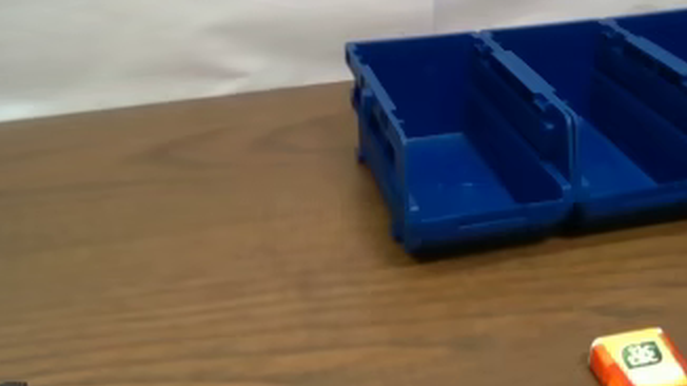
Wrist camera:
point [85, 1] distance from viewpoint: 548 mm
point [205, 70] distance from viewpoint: 594 mm
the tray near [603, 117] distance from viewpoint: 504 mm
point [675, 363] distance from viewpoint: 307 mm
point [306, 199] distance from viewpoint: 465 mm
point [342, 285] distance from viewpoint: 389 mm
